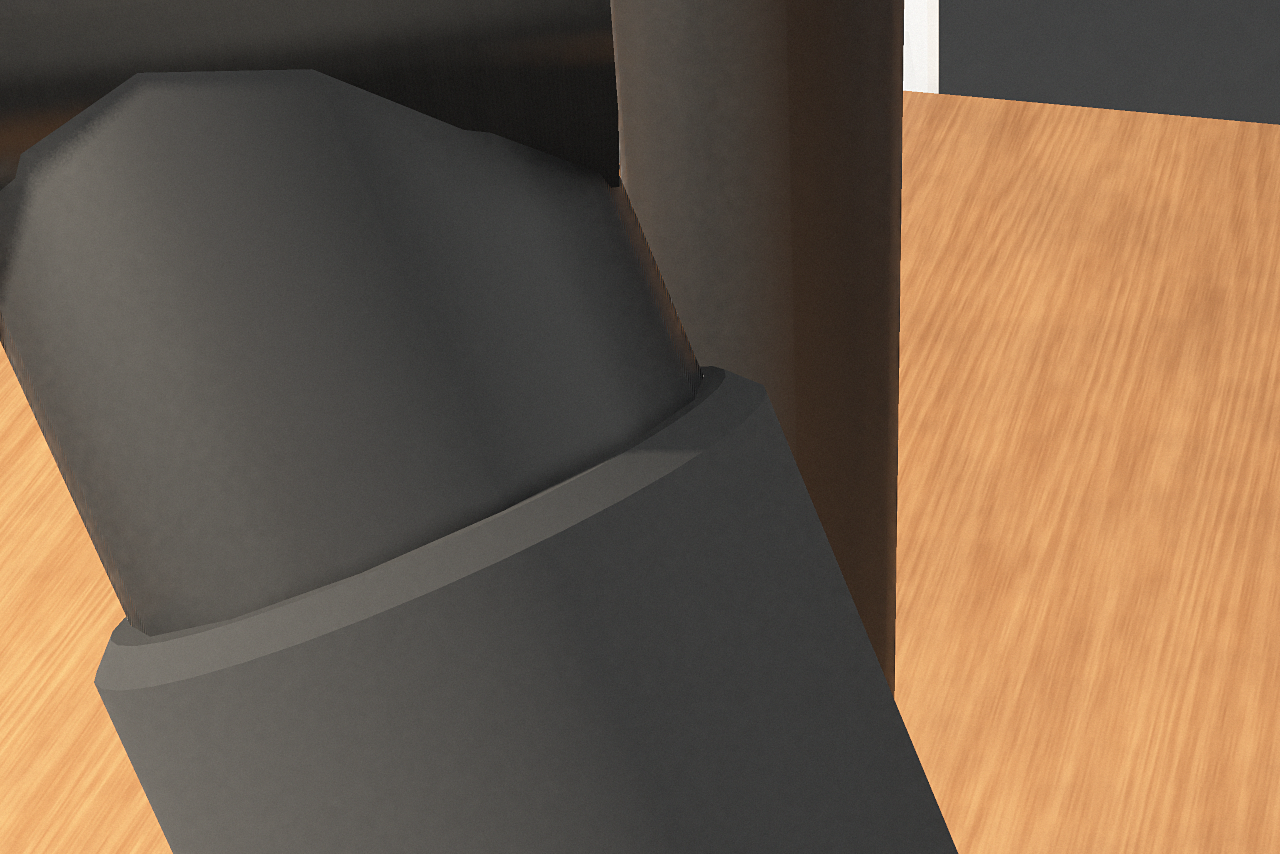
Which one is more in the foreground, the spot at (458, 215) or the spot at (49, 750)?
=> The spot at (458, 215)
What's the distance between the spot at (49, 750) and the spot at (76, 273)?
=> 88.7 cm
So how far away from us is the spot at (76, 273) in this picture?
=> 22.3 cm
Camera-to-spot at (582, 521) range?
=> 22.1 cm
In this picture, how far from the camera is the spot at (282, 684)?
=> 22.1 cm
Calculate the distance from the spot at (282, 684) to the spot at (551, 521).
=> 2.7 cm
